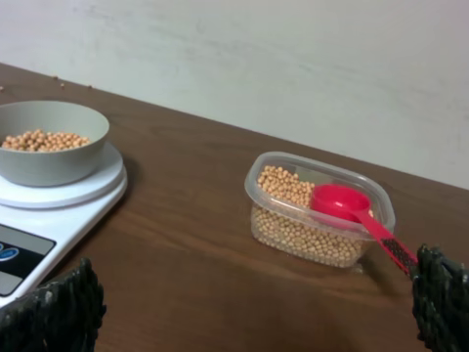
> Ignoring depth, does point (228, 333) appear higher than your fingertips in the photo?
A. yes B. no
B
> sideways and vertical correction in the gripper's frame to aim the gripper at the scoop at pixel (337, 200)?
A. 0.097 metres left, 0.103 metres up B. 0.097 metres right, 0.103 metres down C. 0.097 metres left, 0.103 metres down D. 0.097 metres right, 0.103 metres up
B
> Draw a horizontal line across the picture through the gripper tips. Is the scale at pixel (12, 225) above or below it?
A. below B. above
B
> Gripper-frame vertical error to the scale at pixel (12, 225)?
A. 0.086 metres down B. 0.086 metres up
A
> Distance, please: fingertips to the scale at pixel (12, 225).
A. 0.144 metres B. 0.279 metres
B
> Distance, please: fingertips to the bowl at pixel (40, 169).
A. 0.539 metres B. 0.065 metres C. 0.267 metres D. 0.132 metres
C
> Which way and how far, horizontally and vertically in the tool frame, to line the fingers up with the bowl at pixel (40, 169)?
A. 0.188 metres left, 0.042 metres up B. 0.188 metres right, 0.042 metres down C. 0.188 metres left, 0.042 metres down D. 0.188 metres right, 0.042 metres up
C
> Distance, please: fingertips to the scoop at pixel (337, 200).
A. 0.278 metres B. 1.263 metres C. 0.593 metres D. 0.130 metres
A
